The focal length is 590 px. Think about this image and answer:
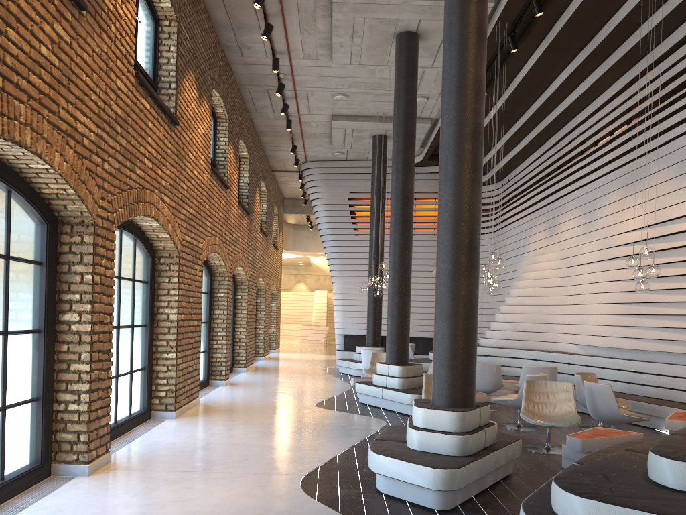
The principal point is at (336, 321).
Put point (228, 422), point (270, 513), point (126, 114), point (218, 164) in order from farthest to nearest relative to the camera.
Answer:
point (218, 164)
point (228, 422)
point (126, 114)
point (270, 513)

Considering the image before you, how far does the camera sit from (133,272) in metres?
7.26

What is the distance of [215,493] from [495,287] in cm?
583

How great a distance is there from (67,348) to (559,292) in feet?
30.2

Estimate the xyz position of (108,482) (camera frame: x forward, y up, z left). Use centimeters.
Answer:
(497, -135, 192)

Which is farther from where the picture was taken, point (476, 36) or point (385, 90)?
point (385, 90)

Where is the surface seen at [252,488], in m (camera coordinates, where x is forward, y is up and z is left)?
(4.92, -1.39, 0.69)

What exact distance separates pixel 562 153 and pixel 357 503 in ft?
32.3

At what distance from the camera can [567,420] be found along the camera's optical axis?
6.66 metres

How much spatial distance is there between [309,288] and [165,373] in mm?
30906

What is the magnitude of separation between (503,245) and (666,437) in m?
12.2

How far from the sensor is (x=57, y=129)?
442 cm

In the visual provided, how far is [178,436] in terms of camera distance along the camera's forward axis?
22.5ft

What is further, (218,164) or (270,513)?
(218,164)

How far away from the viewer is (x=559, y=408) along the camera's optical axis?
6.95m

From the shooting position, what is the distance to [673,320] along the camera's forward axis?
27.6 feet

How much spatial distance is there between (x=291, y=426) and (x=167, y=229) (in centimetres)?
297

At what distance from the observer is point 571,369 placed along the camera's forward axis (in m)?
10.4

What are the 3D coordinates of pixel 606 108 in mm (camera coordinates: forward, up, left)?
(10067, 3618, -4610)

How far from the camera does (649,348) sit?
8888 millimetres

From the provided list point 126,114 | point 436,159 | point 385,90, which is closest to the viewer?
point 126,114

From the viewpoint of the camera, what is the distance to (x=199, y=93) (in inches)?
349

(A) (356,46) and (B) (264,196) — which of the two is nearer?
(A) (356,46)
